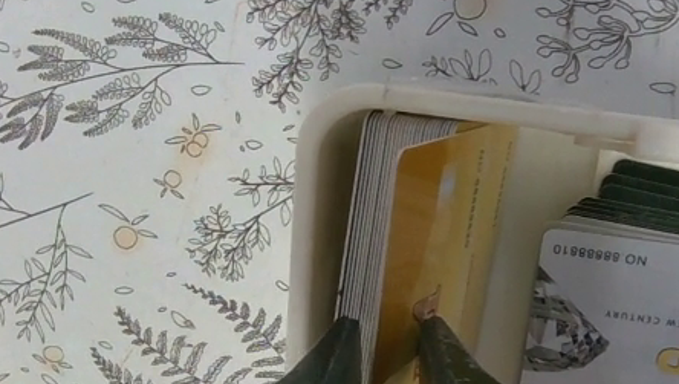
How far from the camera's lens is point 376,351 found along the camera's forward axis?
0.136 meters

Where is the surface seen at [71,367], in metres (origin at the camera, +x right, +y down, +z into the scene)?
(-0.097, 0.064, 0.243)

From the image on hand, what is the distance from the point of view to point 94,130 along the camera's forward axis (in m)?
0.226

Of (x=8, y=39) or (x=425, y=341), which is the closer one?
(x=425, y=341)

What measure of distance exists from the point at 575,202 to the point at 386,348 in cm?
7.7

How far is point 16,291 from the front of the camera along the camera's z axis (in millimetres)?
243

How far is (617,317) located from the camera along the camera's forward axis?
6.90 inches

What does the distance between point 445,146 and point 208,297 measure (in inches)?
4.57

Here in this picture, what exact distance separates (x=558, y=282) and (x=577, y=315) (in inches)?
0.43

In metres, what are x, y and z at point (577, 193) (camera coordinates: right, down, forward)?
(0.067, 0.000, 0.182)

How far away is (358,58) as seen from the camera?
20.0 centimetres

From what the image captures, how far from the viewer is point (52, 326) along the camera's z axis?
0.794ft

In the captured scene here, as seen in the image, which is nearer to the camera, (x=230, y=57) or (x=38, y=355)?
(x=230, y=57)

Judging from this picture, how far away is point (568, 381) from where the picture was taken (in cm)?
18.2

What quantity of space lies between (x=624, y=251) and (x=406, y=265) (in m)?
0.071

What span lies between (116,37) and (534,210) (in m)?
0.140

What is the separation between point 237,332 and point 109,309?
4.8cm

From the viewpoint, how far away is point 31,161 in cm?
23.3

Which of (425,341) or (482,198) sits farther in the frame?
(482,198)

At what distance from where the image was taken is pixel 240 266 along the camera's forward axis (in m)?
0.220

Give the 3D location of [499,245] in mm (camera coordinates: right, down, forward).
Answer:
(47, 16, 189)

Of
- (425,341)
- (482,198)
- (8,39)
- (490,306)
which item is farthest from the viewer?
(8,39)

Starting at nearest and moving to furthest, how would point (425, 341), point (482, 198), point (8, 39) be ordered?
point (425, 341), point (482, 198), point (8, 39)
